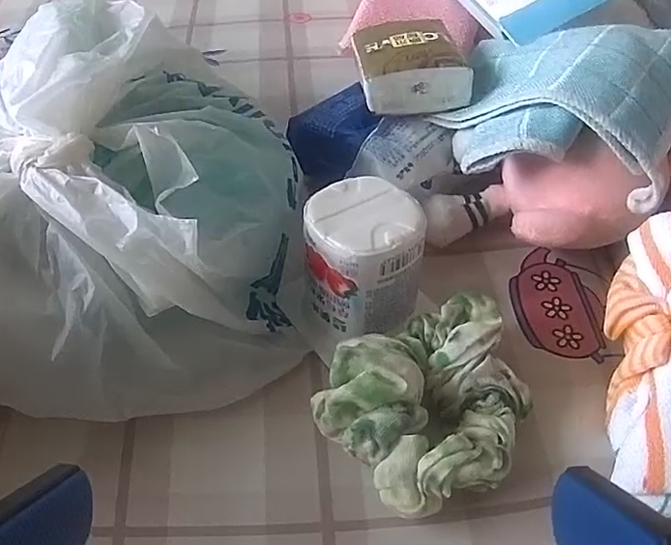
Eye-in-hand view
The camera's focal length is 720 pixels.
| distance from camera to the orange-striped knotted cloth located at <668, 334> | 10.4 inches |
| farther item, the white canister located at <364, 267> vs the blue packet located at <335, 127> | the blue packet |
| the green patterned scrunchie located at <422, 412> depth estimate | 10.3 inches |
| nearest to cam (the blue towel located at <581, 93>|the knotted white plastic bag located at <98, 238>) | the knotted white plastic bag |
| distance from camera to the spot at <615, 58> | 12.8 inches |
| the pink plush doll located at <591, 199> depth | 12.4 inches |
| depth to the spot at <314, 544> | 10.0 inches |
